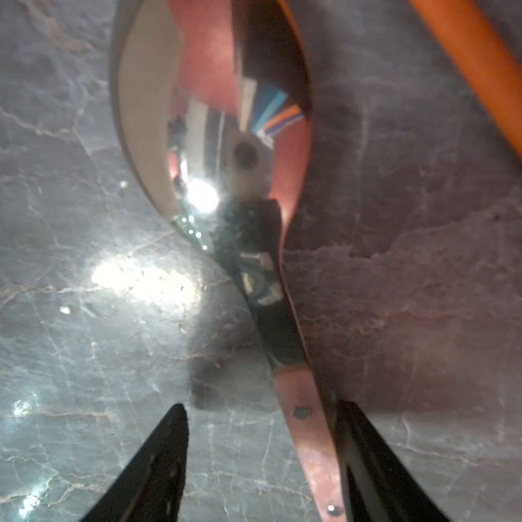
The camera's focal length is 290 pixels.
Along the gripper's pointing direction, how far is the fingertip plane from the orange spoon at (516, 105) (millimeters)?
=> About 9 mm
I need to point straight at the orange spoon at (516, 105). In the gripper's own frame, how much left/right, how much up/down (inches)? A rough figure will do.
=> 2 in right / 3 in up
